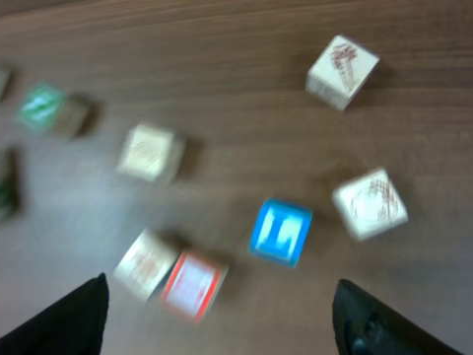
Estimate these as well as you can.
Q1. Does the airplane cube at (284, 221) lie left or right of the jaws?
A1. Right

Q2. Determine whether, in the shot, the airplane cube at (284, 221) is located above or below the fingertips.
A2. Above

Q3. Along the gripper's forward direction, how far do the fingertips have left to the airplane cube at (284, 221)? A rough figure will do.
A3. Approximately 93 mm

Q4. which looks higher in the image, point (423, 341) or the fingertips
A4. The fingertips

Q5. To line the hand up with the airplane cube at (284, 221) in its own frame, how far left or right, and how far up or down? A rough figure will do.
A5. Right: 38 mm, then down: 34 mm

